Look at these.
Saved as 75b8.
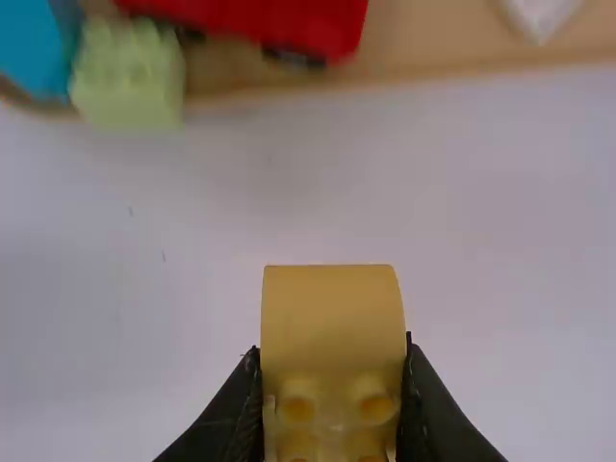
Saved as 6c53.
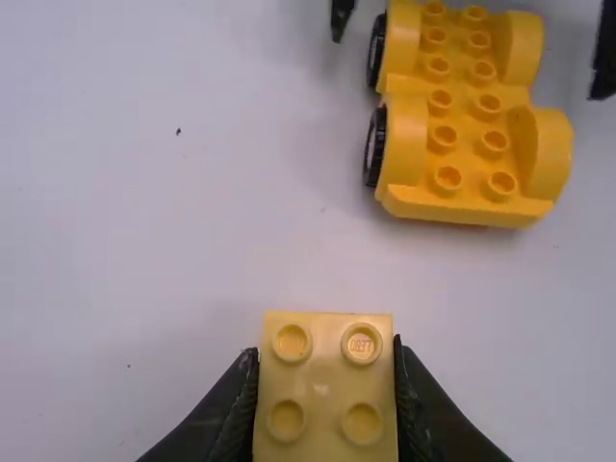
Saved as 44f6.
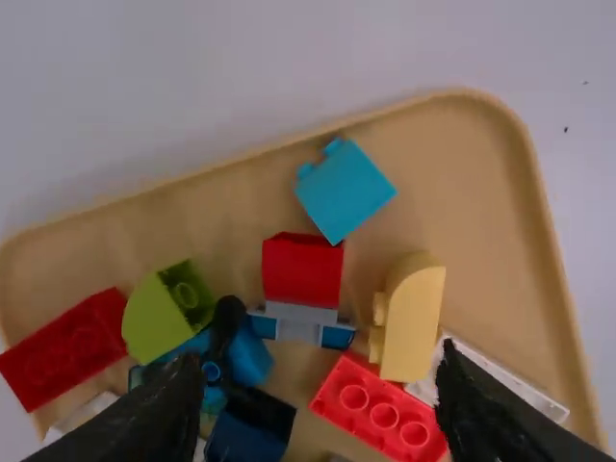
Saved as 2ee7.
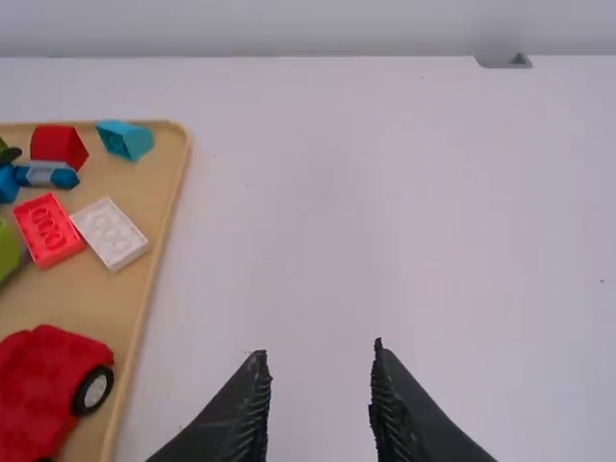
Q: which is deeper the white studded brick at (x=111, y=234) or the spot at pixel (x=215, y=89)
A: The spot at pixel (x=215, y=89).
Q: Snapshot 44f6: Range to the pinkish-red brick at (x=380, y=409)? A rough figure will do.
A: 175 mm.
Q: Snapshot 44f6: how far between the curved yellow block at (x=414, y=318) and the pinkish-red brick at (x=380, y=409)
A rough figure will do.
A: 57 mm.
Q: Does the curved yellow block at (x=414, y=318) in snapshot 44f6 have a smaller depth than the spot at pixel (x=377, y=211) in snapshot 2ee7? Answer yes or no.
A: Yes.
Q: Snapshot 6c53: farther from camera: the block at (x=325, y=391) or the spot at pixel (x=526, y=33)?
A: The spot at pixel (x=526, y=33).
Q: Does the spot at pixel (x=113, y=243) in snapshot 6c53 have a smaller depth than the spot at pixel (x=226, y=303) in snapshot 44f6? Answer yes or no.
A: Yes.
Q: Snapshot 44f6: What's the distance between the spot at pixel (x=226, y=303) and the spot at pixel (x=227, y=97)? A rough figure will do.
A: 97 mm.
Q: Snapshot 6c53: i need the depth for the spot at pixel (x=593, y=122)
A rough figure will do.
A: 156 mm.
